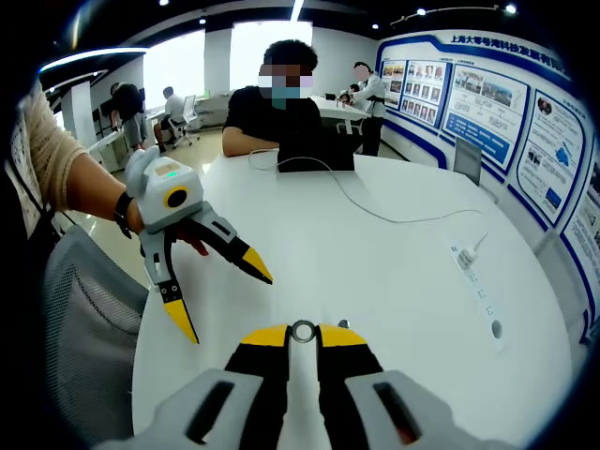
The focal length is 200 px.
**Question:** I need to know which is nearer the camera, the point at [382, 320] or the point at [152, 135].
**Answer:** I'd say the point at [382, 320].

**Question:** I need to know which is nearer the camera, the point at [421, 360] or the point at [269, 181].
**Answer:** I'd say the point at [421, 360].

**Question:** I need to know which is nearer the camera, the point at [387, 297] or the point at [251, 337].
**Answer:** I'd say the point at [251, 337].

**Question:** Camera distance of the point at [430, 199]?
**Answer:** 50.0 centimetres.

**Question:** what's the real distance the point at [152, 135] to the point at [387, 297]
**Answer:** They're about 335.7 centimetres apart.

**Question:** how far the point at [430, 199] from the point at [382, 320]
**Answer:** Around 43.5 centimetres, point to point.

